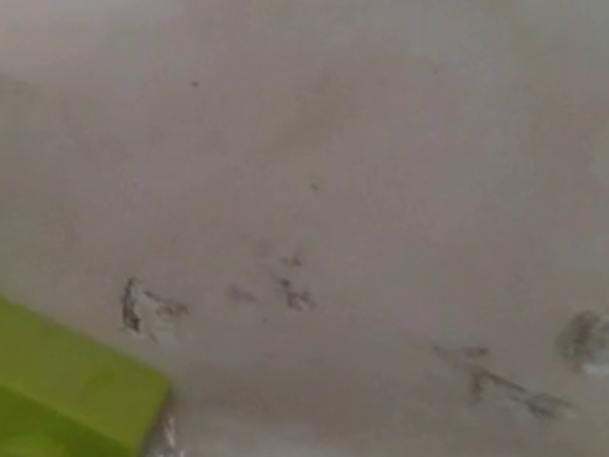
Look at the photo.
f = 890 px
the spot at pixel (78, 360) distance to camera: 9.1 cm
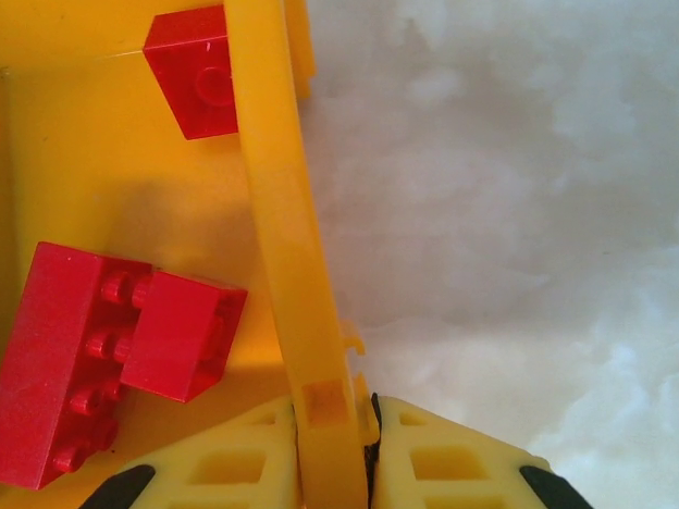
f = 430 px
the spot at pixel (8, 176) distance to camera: 14.0 cm
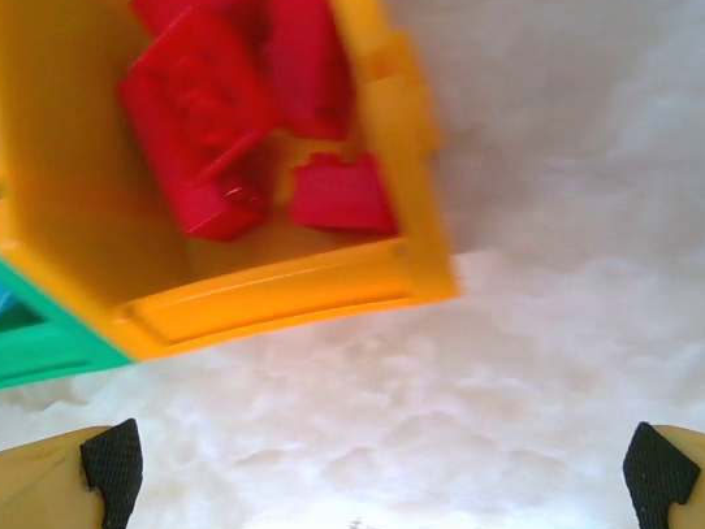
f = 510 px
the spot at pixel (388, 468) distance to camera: 19.3 cm
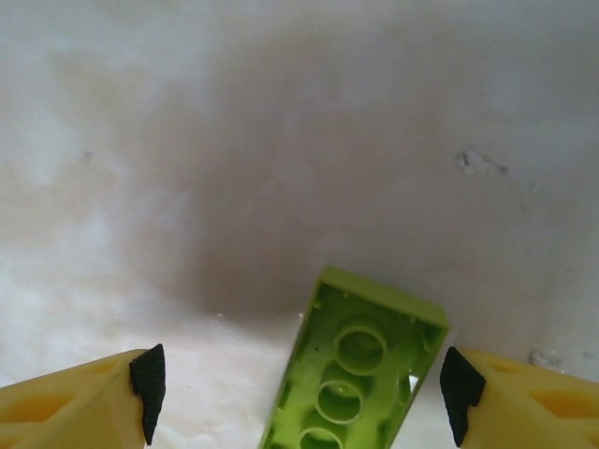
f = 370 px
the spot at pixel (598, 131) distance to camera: 7.9 cm
